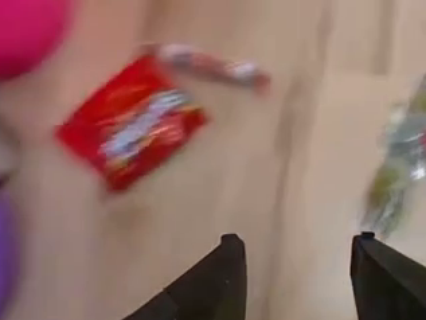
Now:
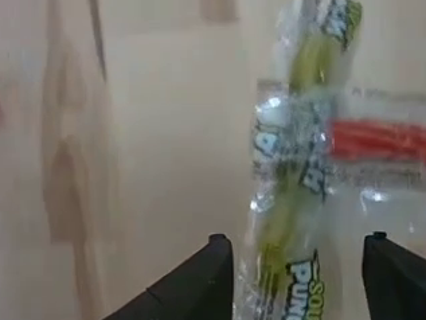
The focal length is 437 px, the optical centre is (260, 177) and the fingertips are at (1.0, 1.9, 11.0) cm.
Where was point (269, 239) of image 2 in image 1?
[382, 177]
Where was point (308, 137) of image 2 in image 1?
[413, 134]
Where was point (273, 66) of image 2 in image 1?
[402, 98]
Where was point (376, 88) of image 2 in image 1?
out of view
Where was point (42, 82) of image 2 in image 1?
[291, 81]
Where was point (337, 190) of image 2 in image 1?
[422, 163]
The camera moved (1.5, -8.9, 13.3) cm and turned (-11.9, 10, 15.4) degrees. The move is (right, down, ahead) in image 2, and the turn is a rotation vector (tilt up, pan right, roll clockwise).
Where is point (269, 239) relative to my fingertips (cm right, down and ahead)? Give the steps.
In image 1: (382, 177)
Lens distortion: small
With the camera's turn undone = (382, 177) rotated by (11.9, -10, -15.4) degrees = (289, 65)
Shift in y = 65 - 239 = -174 px
Pixels from centre = 65 - 177 = -112 px
Depth = (focal length × move down - pixels from centre × move ahead) / shift = (437 × (-8.9) - (-112) × 13.3) / (-174) = (-3889.3 - (-1489.6)) / (-174) = -2399.7 / (-174) = 13.8 cm
Right of the camera = (x - centre x) × depth / focal length = (269 - 260) × 13.8 / 437 = 0.3 cm
Down from the camera = (y - centre y) × depth / focal length = (239 - 177) × 13.8 / 437 = 2.0 cm
From the fingertips = (right, down, depth) - fingertips = (0.3, 2.0, 13.8) - (1.0, 1.9, 11.0) = (-0.7, 0.1, 2.8) cm
Between the fingers? no
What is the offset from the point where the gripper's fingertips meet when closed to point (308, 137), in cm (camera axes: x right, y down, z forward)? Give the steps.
In image 1: (413, 134)
Lens distortion: small
With the camera's turn undone = (413, 134) rotated by (11.9, -10, -15.4) degrees = (309, 14)
Shift in y = 14 - 137 = -123 px
Pixels from centre = 14 - 177 = -163 px
Depth = (focal length × move down - pixels from centre × move ahead) / shift = (437 × (-8.9) - (-163) × 13.3) / (-123) = (-3889.3 - (-2167.9)) / (-123) = -1721.4 / (-123) = 14.0 cm
Right of the camera = (x - centre x) × depth / focal length = (308 - 260) × 14.0 / 437 = 1.5 cm
Down from the camera = (y - centre y) × depth / focal length = (137 - 177) × 14.0 / 437 = -1.3 cm
From the fingertips = (right, down, depth) - fingertips = (1.5, -1.3, 14.0) - (1.0, 1.9, 11.0) = (0.5, -3.2, 3.0) cm
Between the fingers? no
